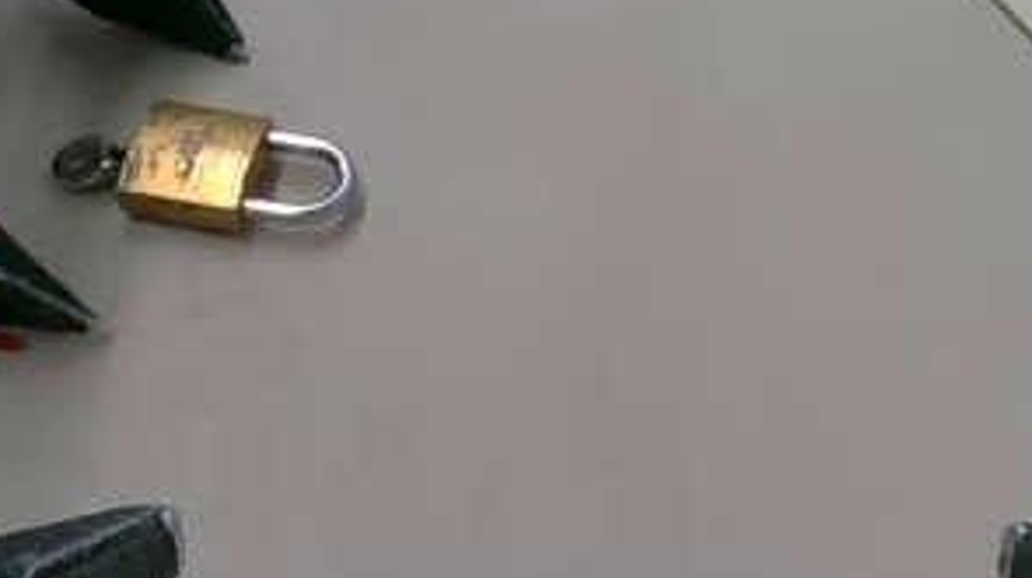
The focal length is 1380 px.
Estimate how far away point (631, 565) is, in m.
0.22
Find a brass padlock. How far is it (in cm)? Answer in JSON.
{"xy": [197, 169], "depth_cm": 25.0}
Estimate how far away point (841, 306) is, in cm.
25.0
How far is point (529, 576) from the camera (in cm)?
21.6
